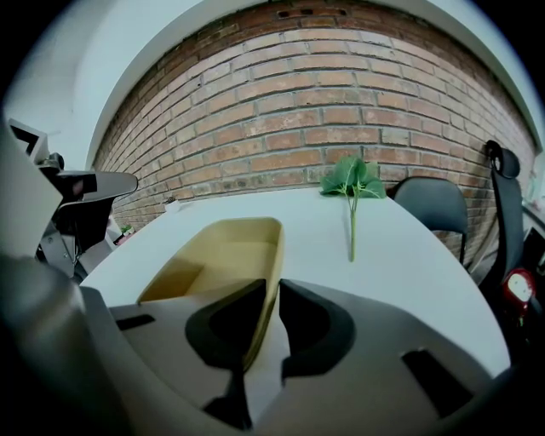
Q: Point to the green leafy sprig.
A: (x=349, y=184)
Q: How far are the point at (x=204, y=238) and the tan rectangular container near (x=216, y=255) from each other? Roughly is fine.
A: 0.03 m
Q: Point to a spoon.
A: spoon not found
